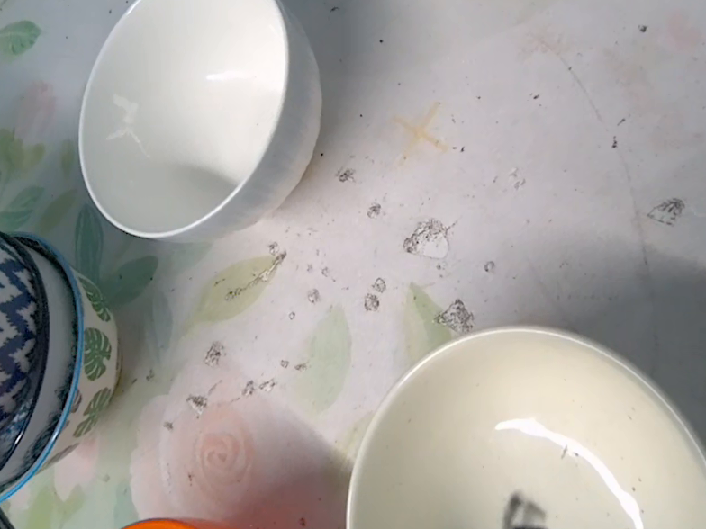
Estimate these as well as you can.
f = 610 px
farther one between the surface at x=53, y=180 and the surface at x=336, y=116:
The surface at x=53, y=180.
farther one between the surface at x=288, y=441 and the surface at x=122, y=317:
The surface at x=122, y=317.
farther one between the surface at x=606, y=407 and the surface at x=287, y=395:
The surface at x=287, y=395.
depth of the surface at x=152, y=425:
336 millimeters.
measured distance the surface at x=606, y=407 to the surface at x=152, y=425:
231 millimeters.
